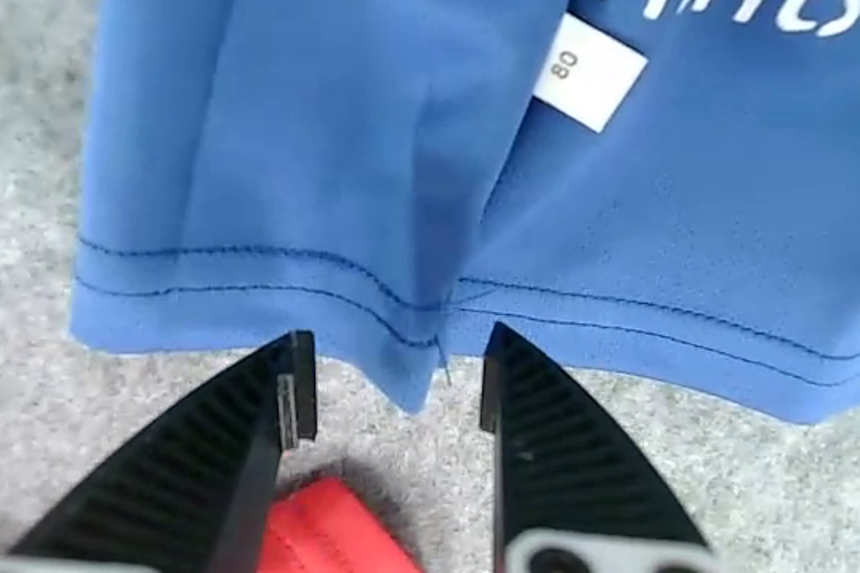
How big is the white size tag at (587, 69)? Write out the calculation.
True size ≈ 1.6 cm
Opposite edges: (562, 113), (607, 35)
Size in the image = √((607 - 562)² + (113 - 35)²) = 90 px
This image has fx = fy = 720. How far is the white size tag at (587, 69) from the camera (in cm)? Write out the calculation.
Distance from the camera = focal length × true size / size in the image = 720 × 1.6 / 90 = 12.8 cm
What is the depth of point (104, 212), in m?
0.137
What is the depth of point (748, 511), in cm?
21.3
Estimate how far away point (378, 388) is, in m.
0.167
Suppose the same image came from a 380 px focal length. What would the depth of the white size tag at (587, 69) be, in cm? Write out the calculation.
Distance from the camera = focal length × true size / size in the image = 380 × 1.6 / 90 = 6.8 cm
